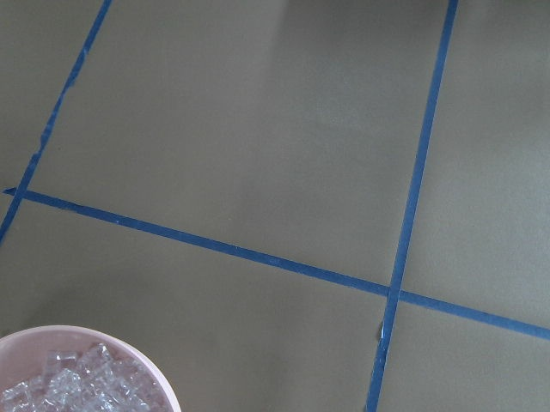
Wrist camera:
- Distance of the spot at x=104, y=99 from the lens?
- About 17.6 inches.
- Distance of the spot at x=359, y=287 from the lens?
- About 15.3 inches.
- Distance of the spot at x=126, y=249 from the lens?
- About 15.9 inches.
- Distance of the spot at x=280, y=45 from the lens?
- About 18.0 inches.
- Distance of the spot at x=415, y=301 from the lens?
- About 15.1 inches.
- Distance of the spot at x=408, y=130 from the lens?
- About 16.8 inches.
